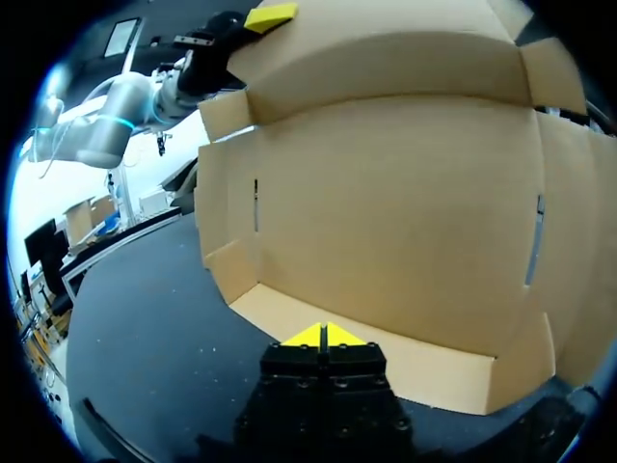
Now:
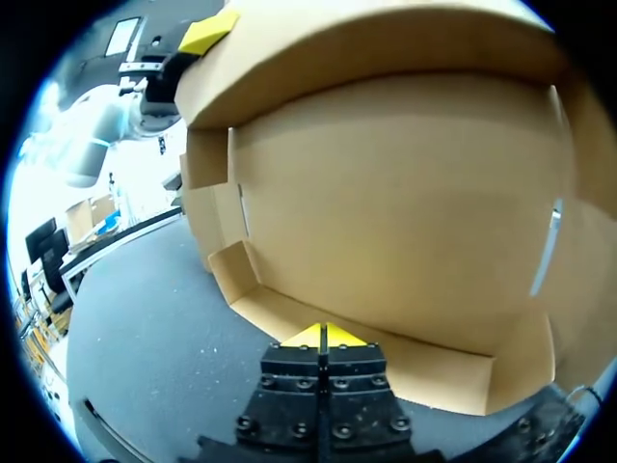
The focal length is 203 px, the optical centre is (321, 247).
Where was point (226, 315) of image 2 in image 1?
[224, 315]
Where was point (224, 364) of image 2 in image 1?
[222, 363]
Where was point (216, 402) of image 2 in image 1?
[214, 402]
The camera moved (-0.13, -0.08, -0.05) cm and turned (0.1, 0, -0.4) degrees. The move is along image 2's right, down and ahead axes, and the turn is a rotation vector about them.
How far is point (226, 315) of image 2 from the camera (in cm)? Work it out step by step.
Same point in image 1: (224, 315)
Lens distortion: too large to triangulate
Estimated depth ≈ 13.9 cm
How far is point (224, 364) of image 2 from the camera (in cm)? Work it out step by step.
Same point in image 1: (222, 363)
Lens distortion: too large to triangulate
Estimated depth ≈ 9.8 cm
